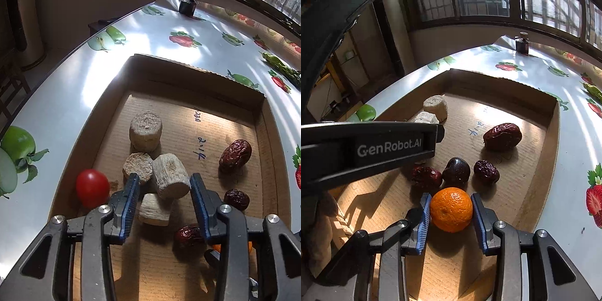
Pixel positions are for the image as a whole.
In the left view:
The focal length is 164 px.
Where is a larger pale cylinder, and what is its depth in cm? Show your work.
Pixel: (145, 130)
Edge pixels: (128, 128), (161, 134)
Size in the image = sqrt((161 - 128)**2 + (134 - 128)**2) = 34 px
Physical size ~ 3.0 cm
Depth = focal length * physical size / size in the image = 164 * 3.0 / 34 = 14.5 cm
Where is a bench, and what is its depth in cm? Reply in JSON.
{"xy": [54, 115], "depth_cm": 15.9}
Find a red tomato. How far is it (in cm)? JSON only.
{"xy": [91, 188], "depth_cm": 11.0}
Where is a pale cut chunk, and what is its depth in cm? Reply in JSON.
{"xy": [170, 178], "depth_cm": 11.0}
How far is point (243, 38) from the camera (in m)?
0.454
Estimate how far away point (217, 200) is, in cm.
8.7
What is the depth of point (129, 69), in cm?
19.7
